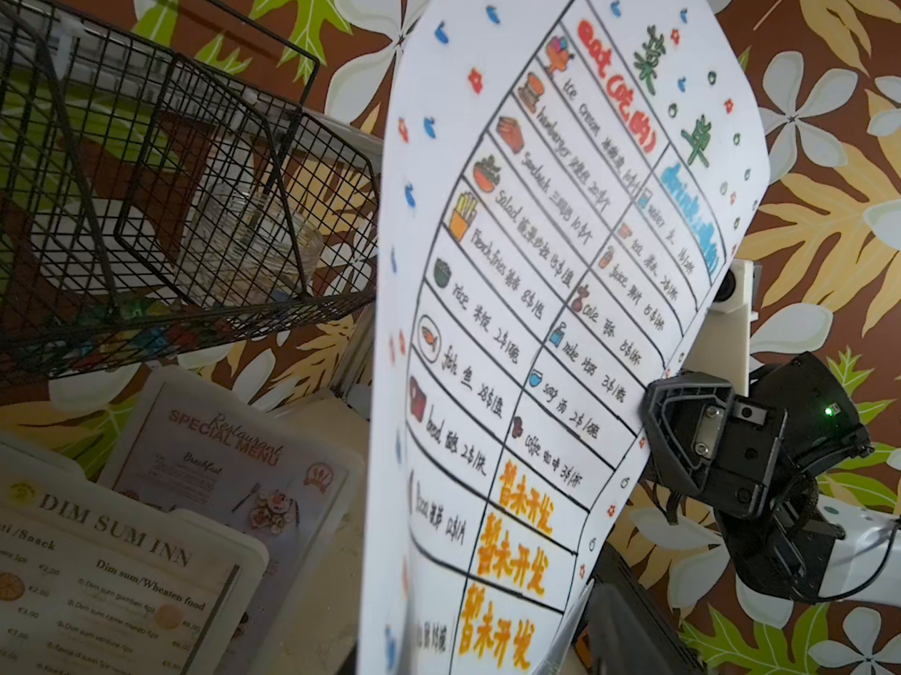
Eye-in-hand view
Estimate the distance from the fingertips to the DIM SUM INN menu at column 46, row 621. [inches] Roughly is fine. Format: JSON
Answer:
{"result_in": 12}
